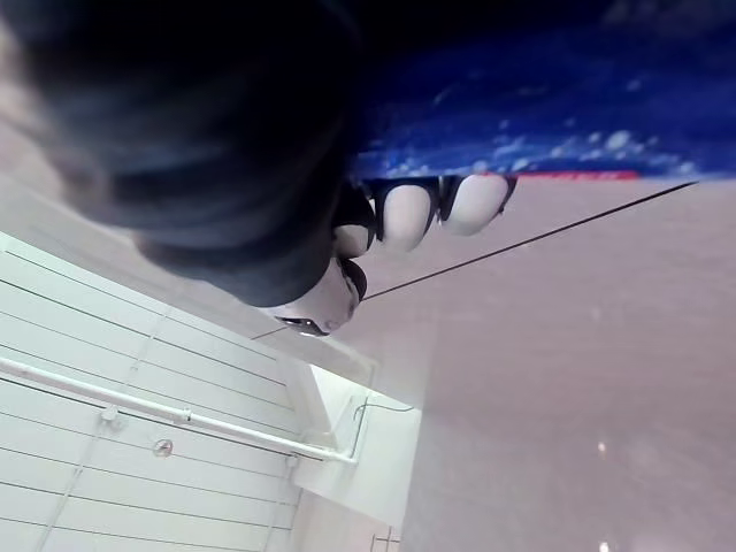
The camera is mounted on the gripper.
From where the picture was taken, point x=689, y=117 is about 0.06 m away.
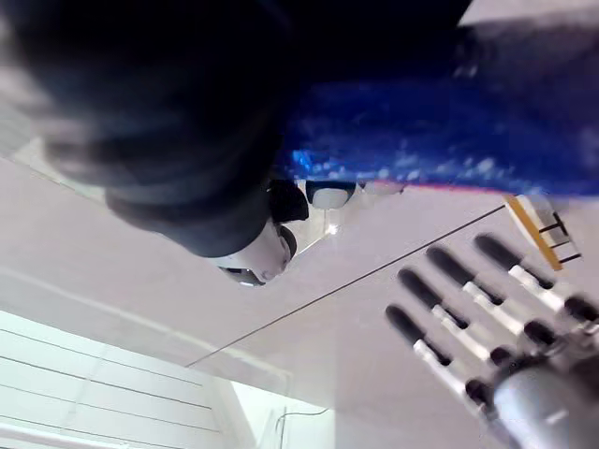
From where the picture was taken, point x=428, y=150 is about 0.08 m away.
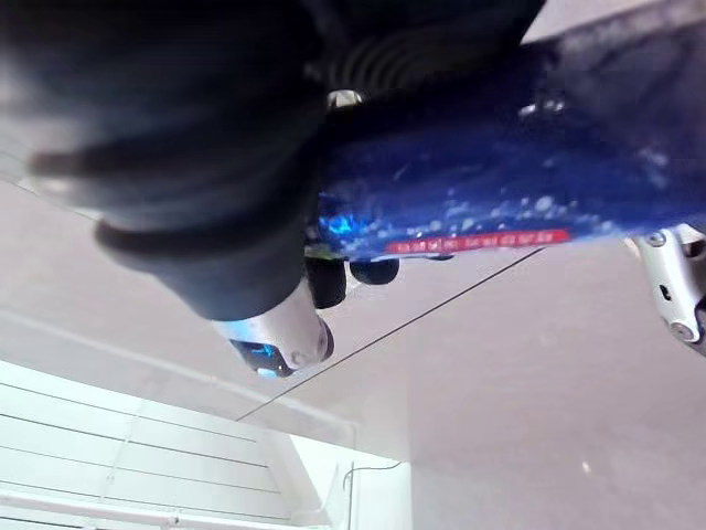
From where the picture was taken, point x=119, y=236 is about 0.07 m away.
